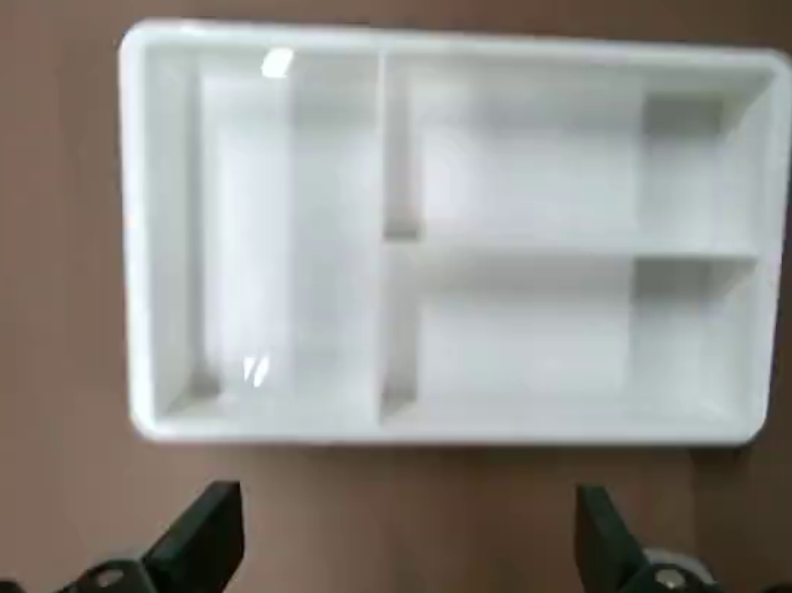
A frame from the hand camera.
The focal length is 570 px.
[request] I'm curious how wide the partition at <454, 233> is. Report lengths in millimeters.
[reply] 148 mm
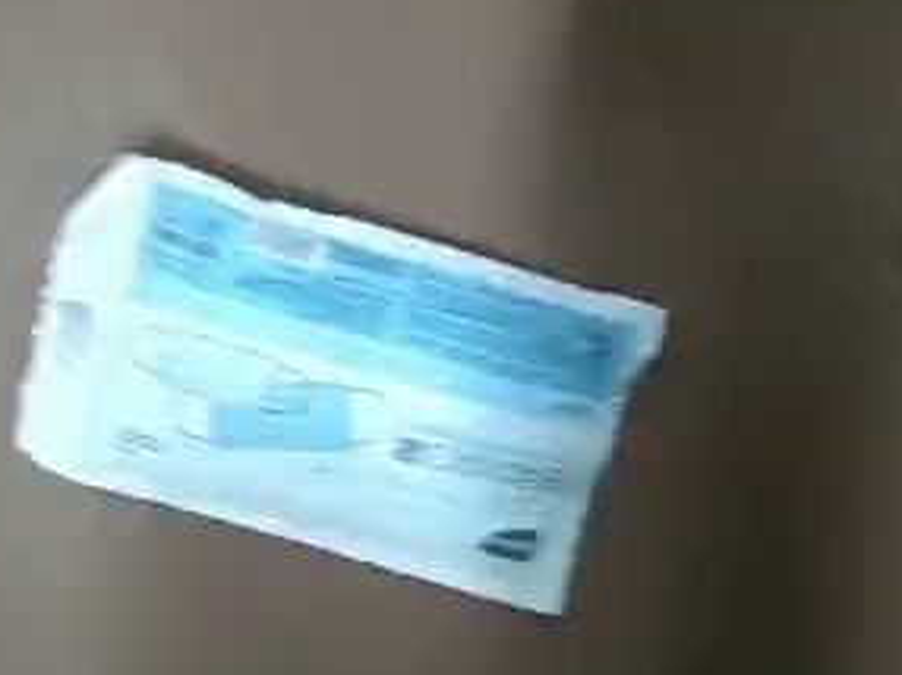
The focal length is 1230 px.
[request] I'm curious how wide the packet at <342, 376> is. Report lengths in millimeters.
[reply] 142 mm
